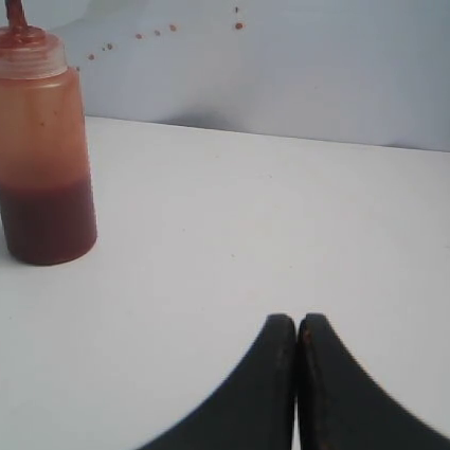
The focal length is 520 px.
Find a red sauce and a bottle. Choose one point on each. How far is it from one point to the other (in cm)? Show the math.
Red sauce: pixel (50, 222), depth ≈ 41.4 cm
Bottle: pixel (27, 87), depth ≈ 36.1 cm
Difference in the image plane ≈ 9.2 cm
Depth difference = 41.4 − 36.1 = 5.3 cm
Straight-line distance = √(difference in the image plane² + depth difference²) = √(9.2² + 5.3²) = 10.6 cm
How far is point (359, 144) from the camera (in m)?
0.723
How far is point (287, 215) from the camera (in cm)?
53.7
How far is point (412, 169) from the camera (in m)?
0.669
